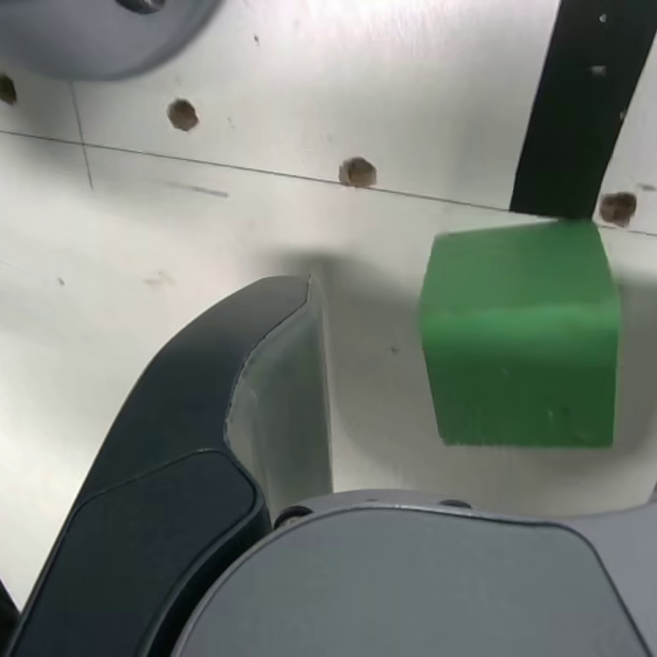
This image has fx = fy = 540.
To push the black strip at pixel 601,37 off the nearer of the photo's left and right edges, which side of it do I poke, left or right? Left
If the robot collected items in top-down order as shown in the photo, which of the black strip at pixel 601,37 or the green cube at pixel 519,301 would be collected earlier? The black strip
